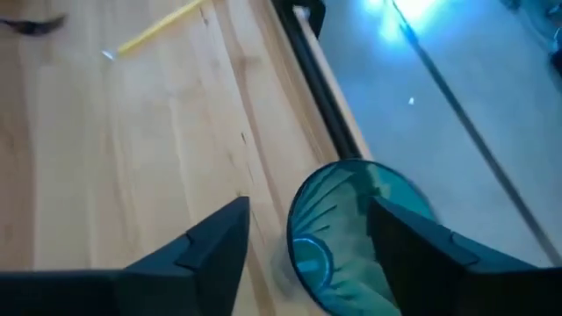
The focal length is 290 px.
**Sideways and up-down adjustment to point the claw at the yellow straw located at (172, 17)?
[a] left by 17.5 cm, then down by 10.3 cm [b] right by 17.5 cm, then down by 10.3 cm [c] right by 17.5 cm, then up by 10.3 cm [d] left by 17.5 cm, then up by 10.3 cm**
d

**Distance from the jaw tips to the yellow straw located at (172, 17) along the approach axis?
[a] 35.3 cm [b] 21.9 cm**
a

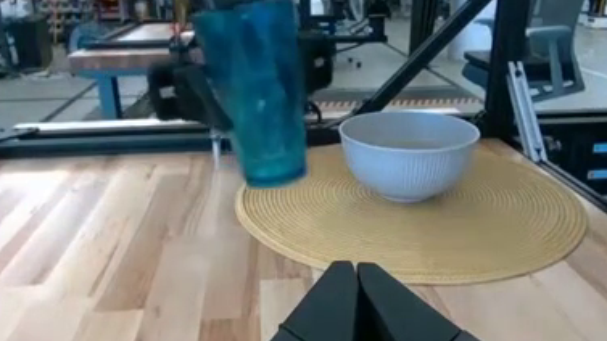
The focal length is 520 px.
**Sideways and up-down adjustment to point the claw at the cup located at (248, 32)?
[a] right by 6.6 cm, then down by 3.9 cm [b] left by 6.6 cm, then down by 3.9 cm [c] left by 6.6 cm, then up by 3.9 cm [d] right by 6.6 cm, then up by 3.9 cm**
c

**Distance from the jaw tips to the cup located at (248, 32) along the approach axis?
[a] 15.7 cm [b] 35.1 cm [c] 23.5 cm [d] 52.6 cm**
b

